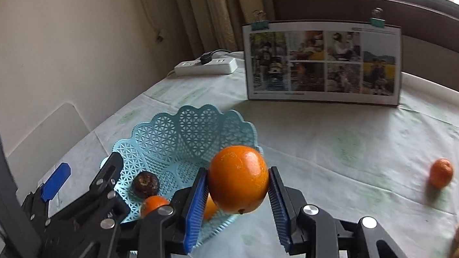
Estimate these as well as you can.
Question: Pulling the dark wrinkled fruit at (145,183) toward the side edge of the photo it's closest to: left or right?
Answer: left

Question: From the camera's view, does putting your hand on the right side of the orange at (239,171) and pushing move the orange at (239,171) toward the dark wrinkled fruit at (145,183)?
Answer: yes

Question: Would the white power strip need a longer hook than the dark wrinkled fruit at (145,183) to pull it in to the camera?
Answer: yes

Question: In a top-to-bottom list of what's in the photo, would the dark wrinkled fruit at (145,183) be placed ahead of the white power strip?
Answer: no

